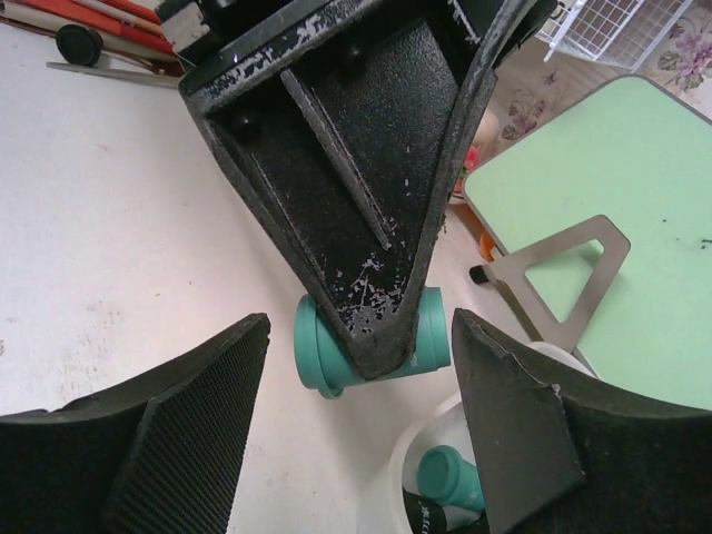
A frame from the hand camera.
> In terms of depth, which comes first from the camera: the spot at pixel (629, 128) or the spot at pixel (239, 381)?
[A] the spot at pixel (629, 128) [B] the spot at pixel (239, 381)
B
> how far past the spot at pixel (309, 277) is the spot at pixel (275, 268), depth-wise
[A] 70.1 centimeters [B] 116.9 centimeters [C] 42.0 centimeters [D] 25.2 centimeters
D
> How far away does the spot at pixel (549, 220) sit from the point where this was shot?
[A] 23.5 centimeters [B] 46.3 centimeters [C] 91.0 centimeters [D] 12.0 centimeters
B
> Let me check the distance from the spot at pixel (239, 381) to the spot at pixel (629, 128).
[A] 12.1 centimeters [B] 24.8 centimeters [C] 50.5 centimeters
C
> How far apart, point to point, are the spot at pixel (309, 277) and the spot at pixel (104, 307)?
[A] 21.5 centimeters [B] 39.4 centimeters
A
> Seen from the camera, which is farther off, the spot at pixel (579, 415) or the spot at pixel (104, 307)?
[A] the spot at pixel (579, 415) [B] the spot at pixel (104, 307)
B
